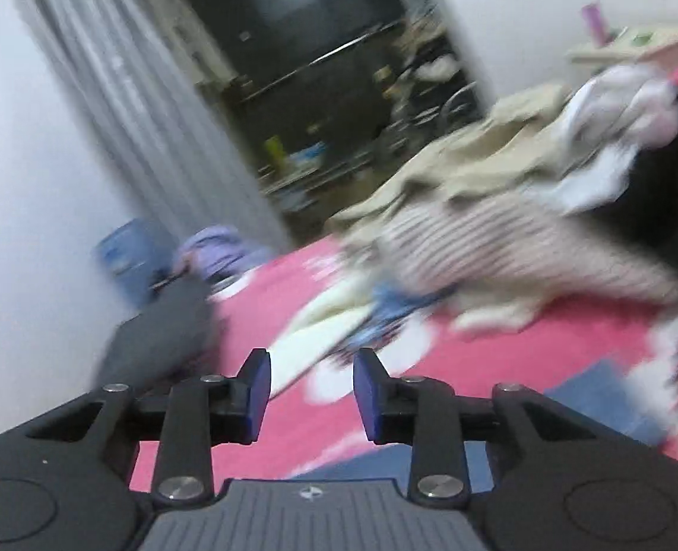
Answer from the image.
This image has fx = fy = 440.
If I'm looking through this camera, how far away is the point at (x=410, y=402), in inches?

around 3.8 inches

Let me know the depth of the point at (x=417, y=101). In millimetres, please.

around 2251 millimetres

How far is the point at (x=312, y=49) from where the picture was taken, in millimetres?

around 3204 millimetres

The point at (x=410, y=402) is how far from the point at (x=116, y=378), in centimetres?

around 81.6 centimetres

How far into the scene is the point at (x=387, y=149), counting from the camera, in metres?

around 2.507 metres

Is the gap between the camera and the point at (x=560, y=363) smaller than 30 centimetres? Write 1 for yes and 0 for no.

0

